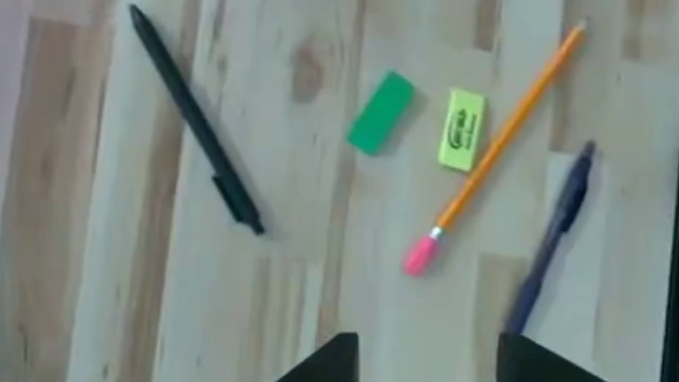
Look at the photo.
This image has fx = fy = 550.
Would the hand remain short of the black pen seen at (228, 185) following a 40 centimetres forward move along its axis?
no
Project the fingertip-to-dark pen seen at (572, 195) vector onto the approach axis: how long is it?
24.2 centimetres
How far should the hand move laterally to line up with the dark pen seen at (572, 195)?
right: 10.6 centimetres
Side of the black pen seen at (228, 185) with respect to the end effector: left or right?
left
